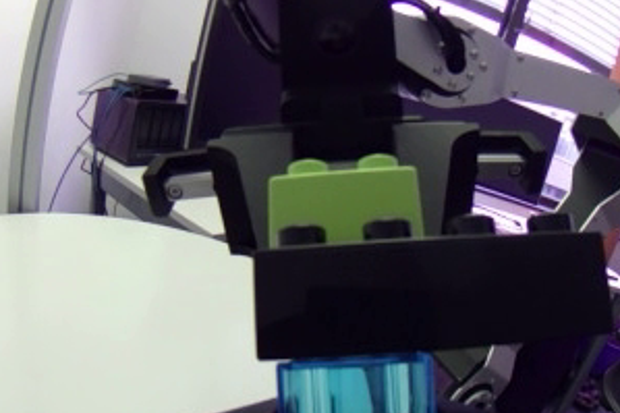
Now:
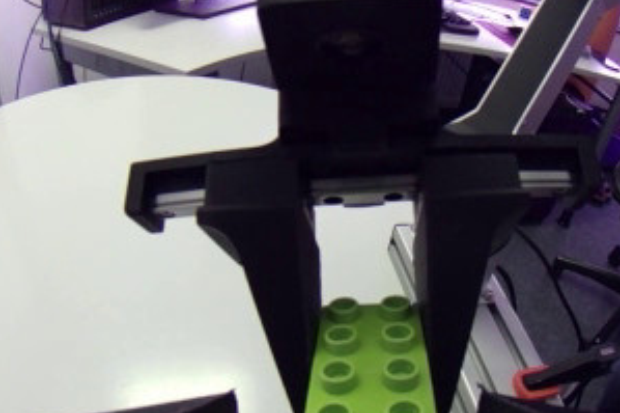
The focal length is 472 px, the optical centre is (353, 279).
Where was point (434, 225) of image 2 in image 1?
moved
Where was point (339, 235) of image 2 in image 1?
out of view
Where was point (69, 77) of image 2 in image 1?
[100, 206]
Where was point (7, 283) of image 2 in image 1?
[15, 380]
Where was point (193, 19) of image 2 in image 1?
hidden
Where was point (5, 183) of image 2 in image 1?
[29, 288]
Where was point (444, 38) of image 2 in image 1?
hidden
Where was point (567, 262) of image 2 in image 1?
out of view
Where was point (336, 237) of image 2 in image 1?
out of view
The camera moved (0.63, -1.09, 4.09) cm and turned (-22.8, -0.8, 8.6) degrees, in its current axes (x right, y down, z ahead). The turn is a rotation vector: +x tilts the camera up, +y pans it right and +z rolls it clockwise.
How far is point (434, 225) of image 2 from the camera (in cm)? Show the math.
Same point in image 1: it moved, so can't triangulate
Depth by eye ~ 12.7 cm
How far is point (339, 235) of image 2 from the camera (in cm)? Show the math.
Same point in image 1: out of view, so can't triangulate
Depth by eye ~ 52.1 cm
